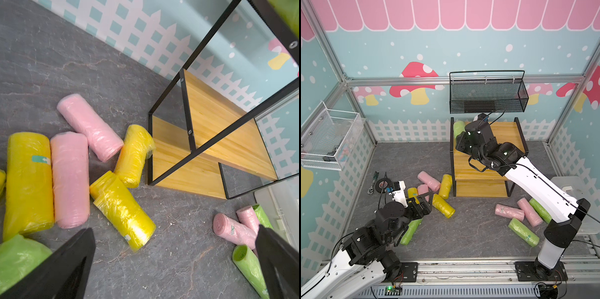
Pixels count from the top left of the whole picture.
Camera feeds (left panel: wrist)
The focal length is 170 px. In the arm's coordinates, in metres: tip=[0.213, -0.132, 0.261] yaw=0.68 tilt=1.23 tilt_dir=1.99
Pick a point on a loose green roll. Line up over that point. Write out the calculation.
Loose green roll: at (9, 264)
Going straight down, the gripper lands at: (77, 269)
Error right in the image ≈ -0.080 m
Error up in the image ≈ -0.001 m
Image right, in the arm's axes = (cos(yaw), sin(yaw)) = (cos(0.68), sin(0.68)) = (0.778, 0.629)
Image up, in the arm's axes = (-sin(yaw), cos(yaw)) = (-0.629, 0.778)
Move = error right * image right + error up * image up = -0.080 * (0.778, 0.629) + (-0.001) * (-0.629, 0.778) = (-0.062, -0.051) m
Goal = tip + move = (0.213, -0.132) + (-0.062, -0.051) = (0.151, -0.183) m
Distance to move = sqrt((-0.062)^2 + (-0.051)^2) = 0.080 m
Lined up before moving (within 0.02 m)? 0.080 >= 0.02, so no
